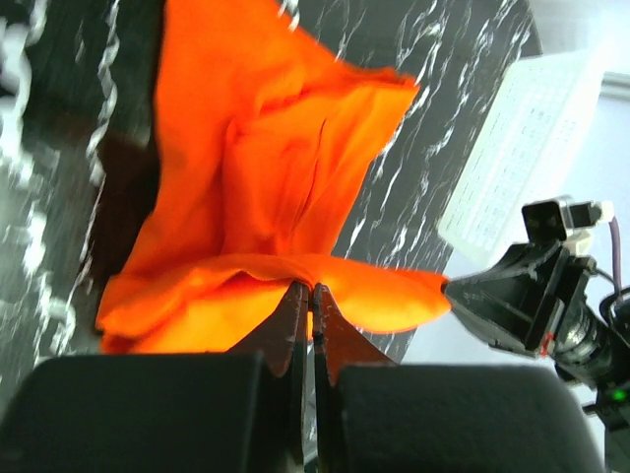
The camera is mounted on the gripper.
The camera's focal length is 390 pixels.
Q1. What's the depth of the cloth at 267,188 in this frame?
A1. 26.4 centimeters

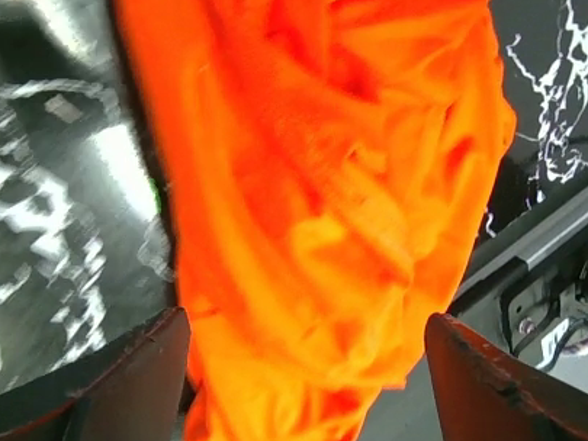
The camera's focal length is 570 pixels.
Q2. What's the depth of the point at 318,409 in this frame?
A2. 30.7 centimeters

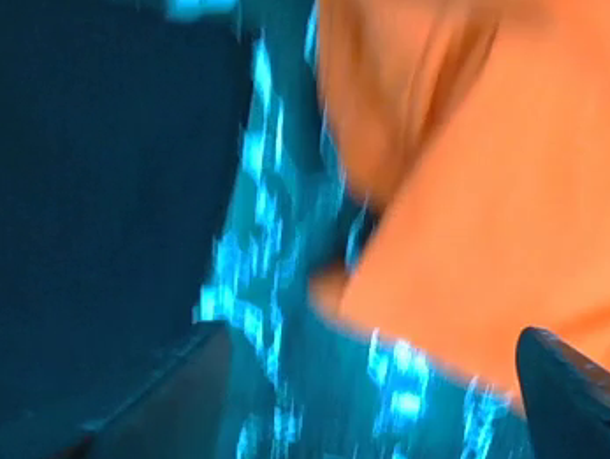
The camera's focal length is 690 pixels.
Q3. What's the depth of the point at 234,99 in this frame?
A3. 26.4 centimeters

